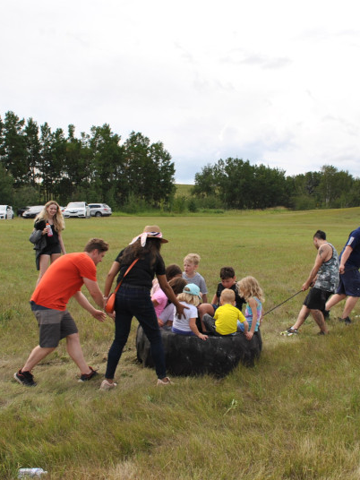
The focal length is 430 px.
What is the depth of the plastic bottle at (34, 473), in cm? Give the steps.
Endpoints: (17, 473), (47, 473)
Physical size: about 22.6 cm
Apparent size = 47 - 17 = 30 px
Distance = focal length * physical size / apparent size = 430 * 22.6 / 30 = 323.9 cm
